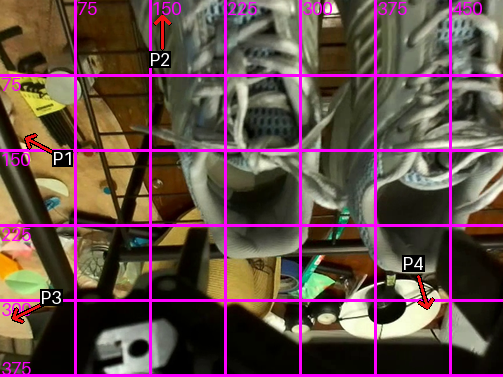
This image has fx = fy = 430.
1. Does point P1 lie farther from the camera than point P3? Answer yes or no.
No.
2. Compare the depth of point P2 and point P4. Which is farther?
Point P4.
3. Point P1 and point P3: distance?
50.7 centimeters.
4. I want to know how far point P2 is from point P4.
89.6 centimeters.
